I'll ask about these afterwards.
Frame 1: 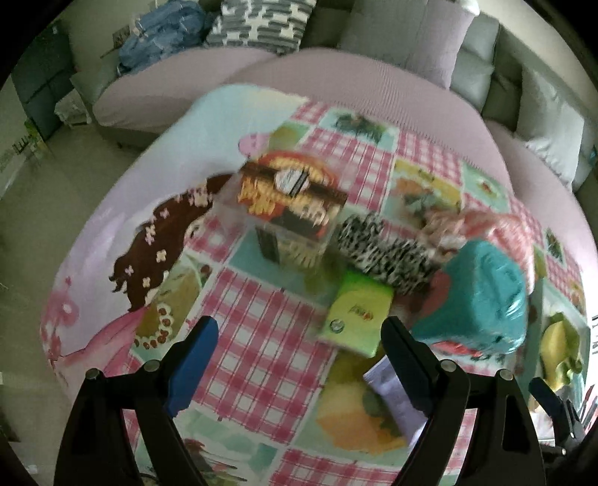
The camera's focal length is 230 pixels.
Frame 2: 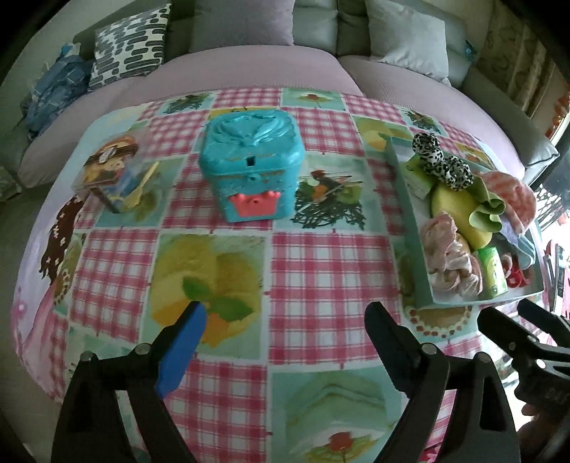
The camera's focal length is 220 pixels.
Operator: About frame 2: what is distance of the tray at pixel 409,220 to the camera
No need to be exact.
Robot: 21 centimeters
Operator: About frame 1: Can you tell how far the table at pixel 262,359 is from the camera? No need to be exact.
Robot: 17 centimeters
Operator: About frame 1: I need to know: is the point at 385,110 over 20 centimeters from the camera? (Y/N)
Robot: Y
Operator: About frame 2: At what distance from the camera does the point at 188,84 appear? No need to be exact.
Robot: 40 centimeters
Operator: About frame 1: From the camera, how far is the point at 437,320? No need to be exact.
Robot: 15 centimeters
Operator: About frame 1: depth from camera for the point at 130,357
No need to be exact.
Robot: 16 centimeters
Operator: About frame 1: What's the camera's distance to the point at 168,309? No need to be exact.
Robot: 19 centimeters
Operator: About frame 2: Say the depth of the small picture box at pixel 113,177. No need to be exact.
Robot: 17 centimeters
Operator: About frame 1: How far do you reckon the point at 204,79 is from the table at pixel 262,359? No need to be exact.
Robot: 68 centimeters
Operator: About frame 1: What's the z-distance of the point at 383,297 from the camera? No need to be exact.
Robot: 18 centimeters
